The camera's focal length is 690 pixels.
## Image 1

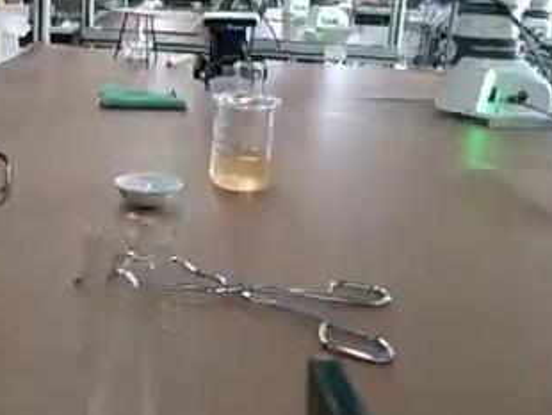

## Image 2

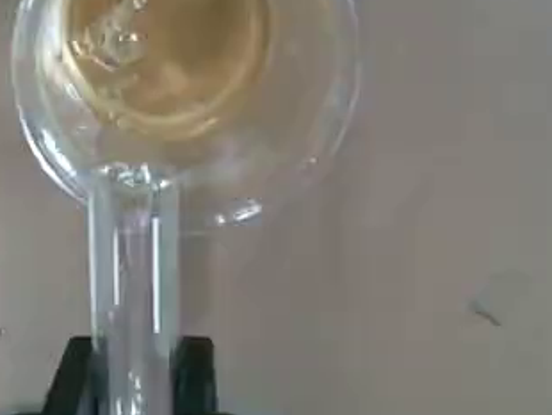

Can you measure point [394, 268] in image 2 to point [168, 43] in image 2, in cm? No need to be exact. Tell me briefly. Best guess: 14 centimetres.
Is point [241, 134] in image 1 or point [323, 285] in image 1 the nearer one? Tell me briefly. Point [323, 285] in image 1, I think.
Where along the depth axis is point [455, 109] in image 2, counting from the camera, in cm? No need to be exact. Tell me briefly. I'd estimate 28 centimetres.
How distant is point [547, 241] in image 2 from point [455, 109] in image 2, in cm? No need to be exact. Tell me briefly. My estimate is 8 centimetres.
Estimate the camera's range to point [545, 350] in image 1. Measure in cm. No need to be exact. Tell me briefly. About 50 centimetres.
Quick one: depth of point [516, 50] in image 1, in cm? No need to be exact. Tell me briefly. About 130 centimetres from the camera.
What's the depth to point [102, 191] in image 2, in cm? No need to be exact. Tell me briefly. Approximately 14 centimetres.
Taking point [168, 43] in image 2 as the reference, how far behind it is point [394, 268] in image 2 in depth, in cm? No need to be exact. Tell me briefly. It's 7 centimetres farther away.
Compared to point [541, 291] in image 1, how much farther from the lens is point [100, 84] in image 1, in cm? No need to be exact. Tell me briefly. Point [100, 84] in image 1 is 74 centimetres farther back.
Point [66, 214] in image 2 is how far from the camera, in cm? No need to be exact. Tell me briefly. 26 centimetres or so.
